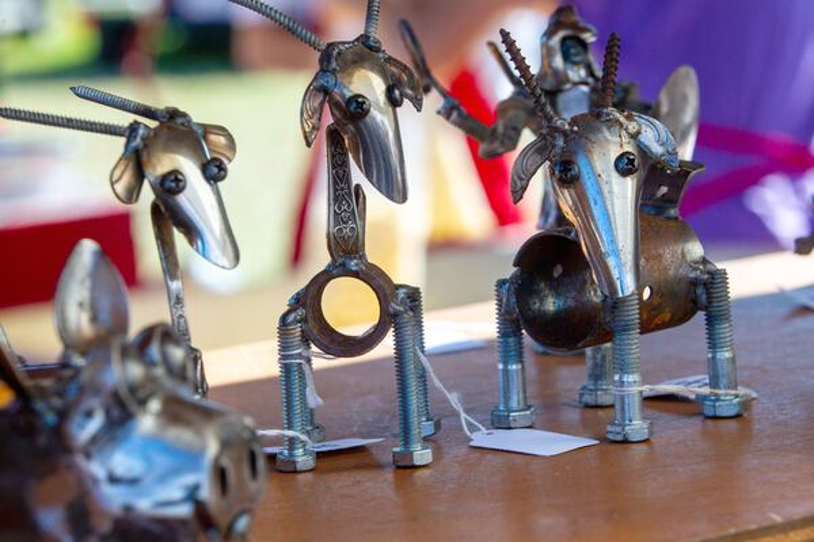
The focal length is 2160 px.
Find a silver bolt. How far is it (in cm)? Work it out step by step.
Pixel: (407, 385)
Edges: (400, 287), (413, 465)
Span in pixels = √((413 − 400)² + (465 − 287)²) = 178 px
Actual span ≈ 7.7 cm
Distance from the camera = focal length × actual span / span in pixels = 2160 × 7.7 / 178 = 93.4 cm
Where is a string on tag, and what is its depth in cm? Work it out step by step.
Pixel: (687, 390)
Edges: (613, 388), (756, 393)
Span in pixels = √((756 − 613)² + (393 − 388)²) = 143 px
Actual span ≈ 6.5 cm
Distance from the camera = focal length × actual span / span in pixels = 2160 × 6.5 / 143 = 98.2 cm
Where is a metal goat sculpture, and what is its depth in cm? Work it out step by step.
Pixel: (611, 258)
Edges: (611, 38), (635, 441)
Span in pixels = √((635 − 611)² + (441 − 38)²) = 404 px
Actual span ≈ 18.3 cm
Distance from the camera = focal length × actual span / span in pixels = 2160 × 18.3 / 404 = 97.8 cm
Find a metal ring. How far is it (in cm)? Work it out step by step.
Pixel: (327, 329)
Edges: (323, 351), (373, 264)
Span in pixels = √((373 − 323)² + (351 − 264)²) = 100 px
Actual span ≈ 4.4 cm
Distance from the camera = focal length × actual span / span in pixels = 2160 × 4.4 / 100 = 95.0 cm
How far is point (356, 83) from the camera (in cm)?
91.8
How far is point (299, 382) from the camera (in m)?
0.955
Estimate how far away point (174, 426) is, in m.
0.713
